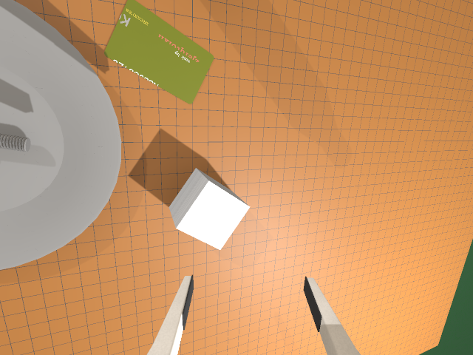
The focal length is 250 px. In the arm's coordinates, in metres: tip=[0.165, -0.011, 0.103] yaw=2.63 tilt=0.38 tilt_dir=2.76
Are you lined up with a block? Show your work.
Block: pixel (207, 209)
Spot straight below the gripper: (210, 223)
Offset right in the picture ≈ -0.002 m
Offset up in the picture ≈ 0.015 m
Picture right, in the arm's axes = (cos(yaw), sin(yaw)) = (cos(2.63), sin(2.63)) = (-0.872, 0.490)
Picture up, in the arm's axes = (-sin(yaw), cos(yaw)) = (-0.490, -0.872)
Move = offset right × picture right + offset up × picture up = -0.002 × (-0.872, 0.490) + 0.015 × (-0.490, -0.872) = (-0.006, -0.014) m
Goal = tip + move = (0.165, -0.011) + (-0.006, -0.014) = (0.159, -0.025) m
Distance to move = √((-0.006)² + (-0.014)²) = 0.015 m
Lined up (within 0.02 m)? 0.015 < 0.02, so yes
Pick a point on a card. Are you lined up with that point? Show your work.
Card: pixel (158, 52)
Spot straight below the gripper: (210, 223)
Offset right in the picture ≈ -0.033 m
Offset up in the picture ≈ 0.156 m
Picture right, in the arm's axes = (cos(yaw), sin(yaw)) = (cos(2.63), sin(2.63)) = (-0.872, 0.490)
Picture up, in the arm's axes = (-sin(yaw), cos(yaw)) = (-0.490, -0.872)
Move = offset right × picture right + offset up × picture up = -0.033 × (-0.872, 0.490) + 0.156 × (-0.490, -0.872) = (-0.048, -0.152) m
Goal = tip + move = (0.165, -0.011) + (-0.048, -0.152) = (0.117, -0.163) m
Distance to move = √((-0.048)² + (-0.152)²) = 0.159 m
Lined up (within 0.02 m)? 0.159 ≥ 0.02, so no
